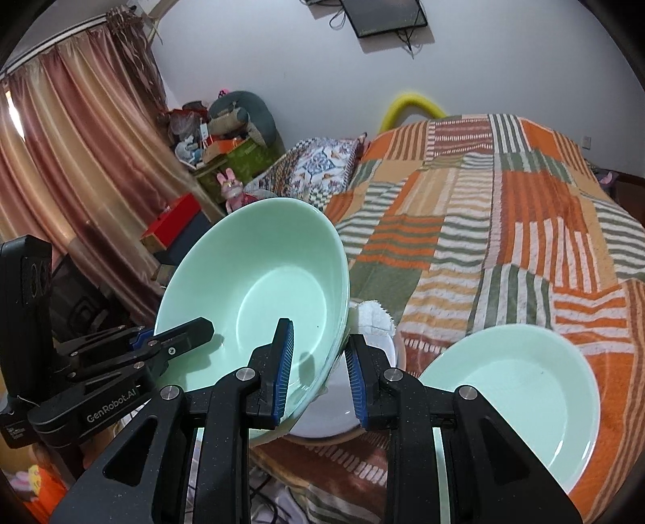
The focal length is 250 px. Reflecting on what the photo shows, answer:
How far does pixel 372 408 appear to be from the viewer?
6.6 cm

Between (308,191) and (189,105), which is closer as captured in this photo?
(308,191)

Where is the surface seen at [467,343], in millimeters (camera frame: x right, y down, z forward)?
(134, 66, 183)

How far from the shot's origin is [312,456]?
187mm

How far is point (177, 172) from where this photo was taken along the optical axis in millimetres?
1426

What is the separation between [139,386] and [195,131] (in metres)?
1.885

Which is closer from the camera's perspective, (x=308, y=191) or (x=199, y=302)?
(x=199, y=302)

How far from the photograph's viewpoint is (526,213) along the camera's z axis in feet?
0.878

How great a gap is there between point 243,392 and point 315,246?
0.328ft

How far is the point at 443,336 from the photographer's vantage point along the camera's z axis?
0.226 meters

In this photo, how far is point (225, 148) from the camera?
1.307 meters

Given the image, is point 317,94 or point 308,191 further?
point 317,94

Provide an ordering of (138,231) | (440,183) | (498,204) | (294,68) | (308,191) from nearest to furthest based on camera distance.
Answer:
(498,204), (440,183), (308,191), (294,68), (138,231)

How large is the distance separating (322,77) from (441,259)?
144.1 cm

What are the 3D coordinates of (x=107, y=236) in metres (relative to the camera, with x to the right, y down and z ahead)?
(-1.243, -0.192, 1.100)

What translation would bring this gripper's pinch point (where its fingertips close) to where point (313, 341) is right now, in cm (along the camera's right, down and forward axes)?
(-0.2, 0.6, 1.4)

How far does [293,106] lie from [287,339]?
1695 millimetres

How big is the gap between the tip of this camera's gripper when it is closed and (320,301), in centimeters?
2.9

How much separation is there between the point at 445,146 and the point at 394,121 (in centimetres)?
88.1

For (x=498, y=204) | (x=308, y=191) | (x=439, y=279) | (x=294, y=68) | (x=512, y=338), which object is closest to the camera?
(x=512, y=338)

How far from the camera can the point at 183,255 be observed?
0.916m

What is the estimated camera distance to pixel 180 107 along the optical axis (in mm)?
1548

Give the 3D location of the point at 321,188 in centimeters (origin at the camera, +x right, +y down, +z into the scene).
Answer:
(1.6, -23.0, 69.8)

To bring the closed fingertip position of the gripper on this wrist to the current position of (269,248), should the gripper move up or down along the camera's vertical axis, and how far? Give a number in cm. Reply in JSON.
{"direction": "up", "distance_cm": 5.1}

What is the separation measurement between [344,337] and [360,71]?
5.062ft

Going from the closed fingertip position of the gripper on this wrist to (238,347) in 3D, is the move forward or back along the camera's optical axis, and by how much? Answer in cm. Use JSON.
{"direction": "forward", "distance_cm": 3.8}

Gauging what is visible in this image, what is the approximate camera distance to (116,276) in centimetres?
117.9
